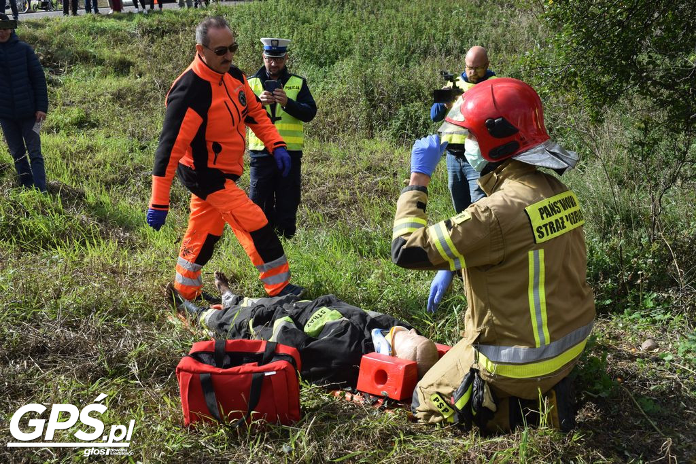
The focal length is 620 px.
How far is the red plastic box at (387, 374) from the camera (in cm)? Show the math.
Endpoints: (359, 368), (417, 381)
Actual span ≈ 33.0 cm
Apparent span = √((417 - 359)² + (381 - 368)²) = 59 px
Depth = focal length · actual span / apparent span = 620 · 33.0 / 59 = 346.8 cm
